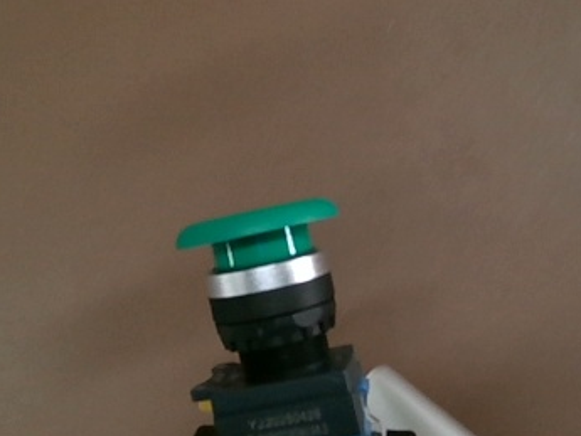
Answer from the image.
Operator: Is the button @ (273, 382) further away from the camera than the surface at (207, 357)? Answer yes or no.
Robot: No.
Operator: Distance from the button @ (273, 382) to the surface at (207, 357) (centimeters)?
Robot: 24.9 centimeters.
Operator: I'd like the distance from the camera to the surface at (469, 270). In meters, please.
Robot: 0.356 meters.
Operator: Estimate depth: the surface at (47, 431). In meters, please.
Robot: 0.408 meters.
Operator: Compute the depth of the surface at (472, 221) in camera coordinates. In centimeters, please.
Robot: 35.7 centimeters.
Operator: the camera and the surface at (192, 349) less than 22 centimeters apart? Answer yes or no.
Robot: No.
